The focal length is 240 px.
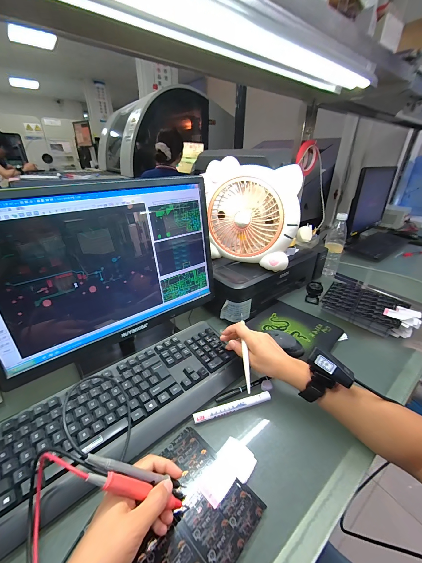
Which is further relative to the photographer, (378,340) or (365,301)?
(365,301)

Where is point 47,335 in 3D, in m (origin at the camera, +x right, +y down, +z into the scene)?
(-0.413, 0.135, 0.594)

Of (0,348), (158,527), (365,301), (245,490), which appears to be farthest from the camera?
(365,301)

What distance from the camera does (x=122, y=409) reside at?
37.9cm

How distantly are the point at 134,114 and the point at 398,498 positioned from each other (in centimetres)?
309.1

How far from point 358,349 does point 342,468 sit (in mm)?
308

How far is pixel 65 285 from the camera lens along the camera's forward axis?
0.396 meters

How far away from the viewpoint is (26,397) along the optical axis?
17.80 inches

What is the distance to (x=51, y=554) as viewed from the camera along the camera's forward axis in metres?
0.264

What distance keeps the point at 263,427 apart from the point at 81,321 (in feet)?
1.777

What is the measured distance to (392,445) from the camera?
338mm

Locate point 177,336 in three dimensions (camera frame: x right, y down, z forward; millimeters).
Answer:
(-74, 124, 525)

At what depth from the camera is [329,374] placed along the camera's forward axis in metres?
0.369

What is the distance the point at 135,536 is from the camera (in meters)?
0.226

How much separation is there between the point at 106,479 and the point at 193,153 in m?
2.471

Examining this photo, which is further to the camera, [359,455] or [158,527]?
[359,455]

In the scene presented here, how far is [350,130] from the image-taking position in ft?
5.168

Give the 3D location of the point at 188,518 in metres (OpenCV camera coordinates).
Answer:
(-0.028, 0.288, 0.286)

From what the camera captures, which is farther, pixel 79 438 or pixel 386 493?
pixel 386 493

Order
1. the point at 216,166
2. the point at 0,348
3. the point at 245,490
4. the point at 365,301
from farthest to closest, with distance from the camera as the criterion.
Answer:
the point at 365,301, the point at 216,166, the point at 0,348, the point at 245,490

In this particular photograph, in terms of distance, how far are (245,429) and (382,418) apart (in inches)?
8.14

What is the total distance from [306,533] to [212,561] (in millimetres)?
120

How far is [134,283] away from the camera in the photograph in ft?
2.413
